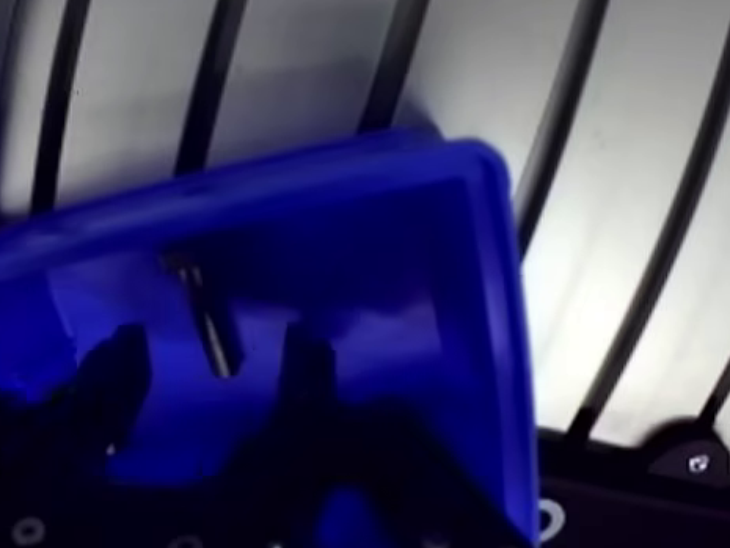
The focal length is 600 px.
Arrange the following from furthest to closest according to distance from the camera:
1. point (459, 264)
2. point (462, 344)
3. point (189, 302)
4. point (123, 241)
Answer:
point (189, 302), point (462, 344), point (459, 264), point (123, 241)

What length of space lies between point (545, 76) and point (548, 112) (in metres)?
0.012

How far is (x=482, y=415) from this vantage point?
0.138 meters

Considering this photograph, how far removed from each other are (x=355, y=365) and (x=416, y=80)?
9.0cm

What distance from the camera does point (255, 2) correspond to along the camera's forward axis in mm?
157

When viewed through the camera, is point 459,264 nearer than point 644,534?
Yes

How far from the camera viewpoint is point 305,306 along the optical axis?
18.5 centimetres

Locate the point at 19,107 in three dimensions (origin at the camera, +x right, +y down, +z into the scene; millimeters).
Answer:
(-113, -56, 169)

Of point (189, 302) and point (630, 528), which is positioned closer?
point (189, 302)

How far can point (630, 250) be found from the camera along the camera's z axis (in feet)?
0.579

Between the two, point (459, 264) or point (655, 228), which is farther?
point (655, 228)

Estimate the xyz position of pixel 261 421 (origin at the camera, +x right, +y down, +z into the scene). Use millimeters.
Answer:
(-35, 51, 201)

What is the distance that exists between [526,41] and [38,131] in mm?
154

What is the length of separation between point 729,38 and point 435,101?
0.333 feet

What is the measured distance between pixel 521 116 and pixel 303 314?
8.9 cm

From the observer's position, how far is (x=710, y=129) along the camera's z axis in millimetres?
167

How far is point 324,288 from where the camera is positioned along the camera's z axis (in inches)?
7.20

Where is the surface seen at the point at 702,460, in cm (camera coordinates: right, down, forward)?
(12.6, 6.8, 19.0)

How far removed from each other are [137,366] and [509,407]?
4.03 inches

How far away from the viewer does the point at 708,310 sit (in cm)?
18.1

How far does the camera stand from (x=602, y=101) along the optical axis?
0.162 metres

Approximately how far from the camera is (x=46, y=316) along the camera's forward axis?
0.186 m

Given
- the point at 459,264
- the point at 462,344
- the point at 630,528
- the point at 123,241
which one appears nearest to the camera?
the point at 123,241
